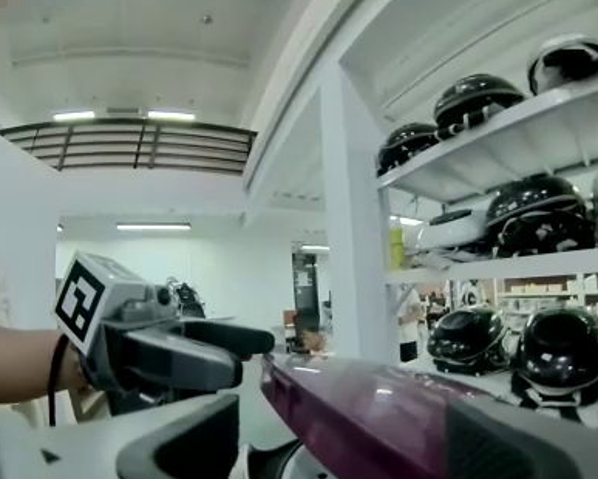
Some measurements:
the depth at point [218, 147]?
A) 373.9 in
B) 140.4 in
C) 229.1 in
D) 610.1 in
B)
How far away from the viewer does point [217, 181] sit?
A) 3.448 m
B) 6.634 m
A)
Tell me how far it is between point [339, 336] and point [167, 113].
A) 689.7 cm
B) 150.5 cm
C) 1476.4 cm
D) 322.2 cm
A)
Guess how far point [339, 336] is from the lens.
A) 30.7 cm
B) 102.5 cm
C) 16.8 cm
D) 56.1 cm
B)
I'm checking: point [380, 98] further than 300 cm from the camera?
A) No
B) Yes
A)
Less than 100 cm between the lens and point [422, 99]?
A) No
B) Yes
A)
